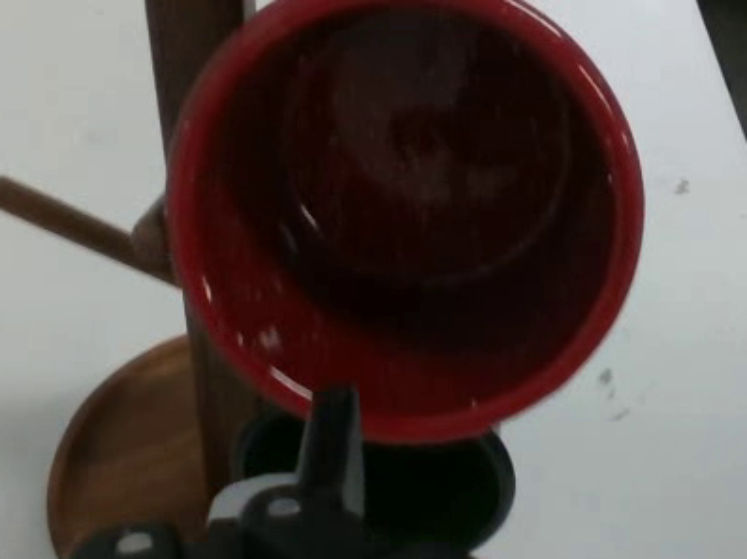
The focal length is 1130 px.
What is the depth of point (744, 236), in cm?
56.9
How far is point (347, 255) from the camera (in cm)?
31.5
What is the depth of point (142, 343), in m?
0.491
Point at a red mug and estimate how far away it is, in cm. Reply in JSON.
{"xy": [405, 204], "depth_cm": 31.3}
